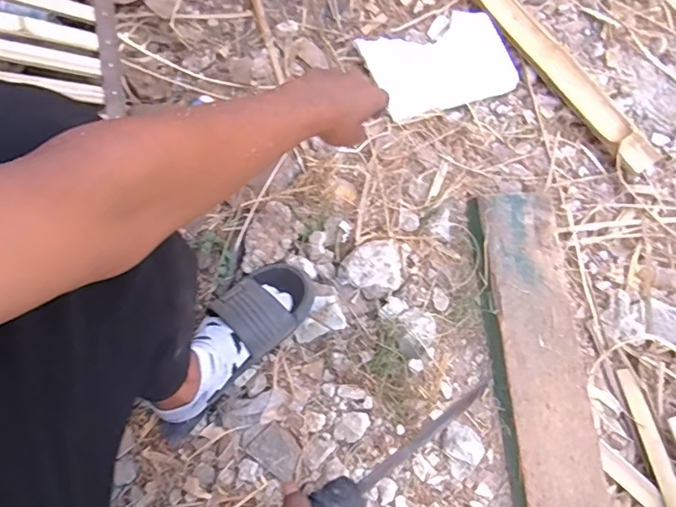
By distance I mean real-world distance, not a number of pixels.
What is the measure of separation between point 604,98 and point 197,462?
2.756ft

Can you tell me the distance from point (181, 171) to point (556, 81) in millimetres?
747

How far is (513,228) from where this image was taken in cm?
71.5

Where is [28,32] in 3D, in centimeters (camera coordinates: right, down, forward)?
(-44.7, -31.9, 70.0)

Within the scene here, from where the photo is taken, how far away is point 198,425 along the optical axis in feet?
2.271

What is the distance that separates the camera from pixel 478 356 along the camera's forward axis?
2.351 feet

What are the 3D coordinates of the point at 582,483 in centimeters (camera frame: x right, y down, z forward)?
(31.7, 29.8, 63.9)

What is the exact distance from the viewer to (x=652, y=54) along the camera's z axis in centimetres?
89.3

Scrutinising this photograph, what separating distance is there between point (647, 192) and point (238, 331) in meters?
0.681

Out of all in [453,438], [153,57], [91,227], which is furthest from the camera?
[153,57]

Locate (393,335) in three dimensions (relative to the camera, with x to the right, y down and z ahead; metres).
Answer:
(0.079, 0.117, 0.695)

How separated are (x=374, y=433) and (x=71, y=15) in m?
0.781

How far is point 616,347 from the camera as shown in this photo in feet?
2.346

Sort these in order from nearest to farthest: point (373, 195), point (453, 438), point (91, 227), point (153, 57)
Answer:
point (91, 227), point (453, 438), point (373, 195), point (153, 57)

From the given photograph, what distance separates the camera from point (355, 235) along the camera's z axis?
73.6cm

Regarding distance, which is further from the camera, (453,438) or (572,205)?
(572,205)

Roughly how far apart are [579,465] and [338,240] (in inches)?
17.41

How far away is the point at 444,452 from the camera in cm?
68.1

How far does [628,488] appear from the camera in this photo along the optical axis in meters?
0.670

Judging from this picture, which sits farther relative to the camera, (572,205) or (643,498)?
(572,205)

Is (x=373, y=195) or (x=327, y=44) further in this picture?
(x=327, y=44)

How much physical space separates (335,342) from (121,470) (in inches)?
13.60

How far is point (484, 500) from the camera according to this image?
0.677m
